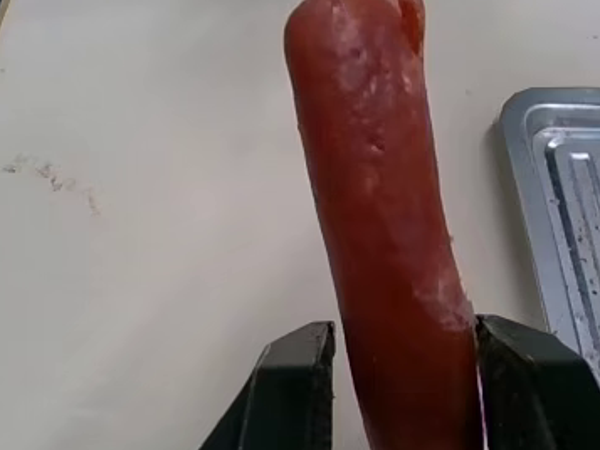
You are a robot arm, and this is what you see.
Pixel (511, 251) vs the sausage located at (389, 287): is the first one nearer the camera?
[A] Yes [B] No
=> [B] No
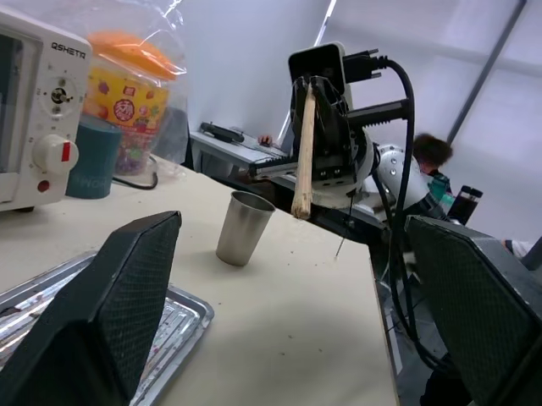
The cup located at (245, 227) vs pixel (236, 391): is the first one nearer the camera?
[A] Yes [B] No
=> [B] No
